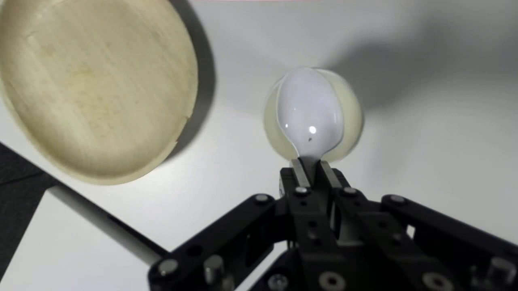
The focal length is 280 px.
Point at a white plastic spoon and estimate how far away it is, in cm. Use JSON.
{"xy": [309, 107], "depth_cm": 17.1}
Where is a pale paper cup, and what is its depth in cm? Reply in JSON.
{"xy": [353, 114], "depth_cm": 20.7}
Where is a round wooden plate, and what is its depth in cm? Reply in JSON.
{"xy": [97, 81], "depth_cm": 32.9}
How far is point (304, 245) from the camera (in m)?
0.085
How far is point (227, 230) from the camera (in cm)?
10.0
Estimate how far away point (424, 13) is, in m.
0.265
